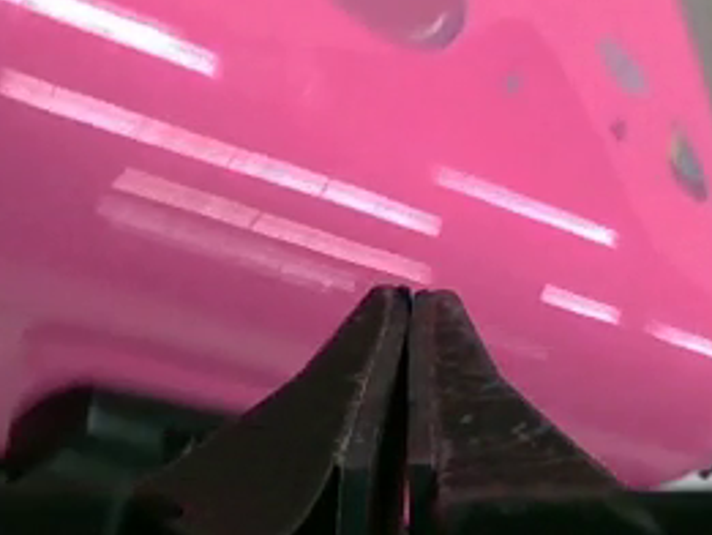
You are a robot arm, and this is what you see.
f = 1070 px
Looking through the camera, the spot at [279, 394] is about 4 in away.
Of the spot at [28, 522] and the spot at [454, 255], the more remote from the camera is the spot at [454, 255].
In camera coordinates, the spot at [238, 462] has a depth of 3 in.
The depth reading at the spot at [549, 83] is 11 in.
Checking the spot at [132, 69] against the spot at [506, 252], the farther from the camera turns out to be the spot at [506, 252].
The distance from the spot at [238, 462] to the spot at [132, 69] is 5 in.
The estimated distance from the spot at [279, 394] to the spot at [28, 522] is 3 in.
